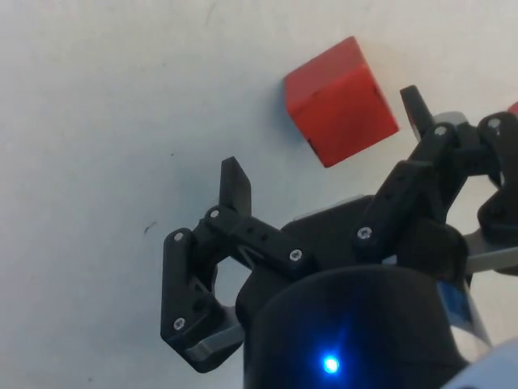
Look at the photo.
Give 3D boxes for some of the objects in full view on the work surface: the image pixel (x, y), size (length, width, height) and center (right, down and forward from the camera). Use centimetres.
1. red cube: [335, 100]; [4.9, 4.9, 5.0]; [4.8, -5.8, 30.1] cm

